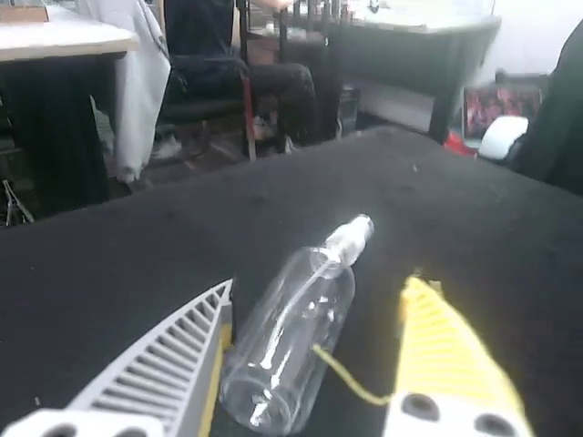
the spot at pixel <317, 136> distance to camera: 1790mm
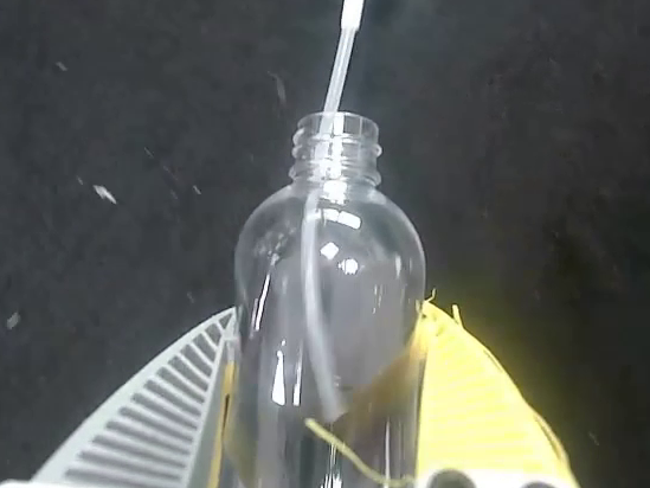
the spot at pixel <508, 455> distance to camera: 84mm
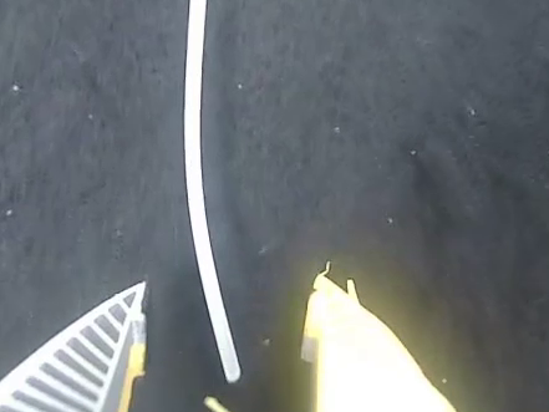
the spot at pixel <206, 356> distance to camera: 132mm
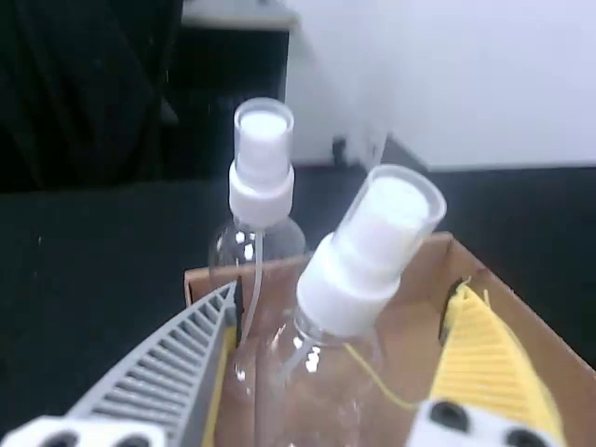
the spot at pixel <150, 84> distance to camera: 584mm
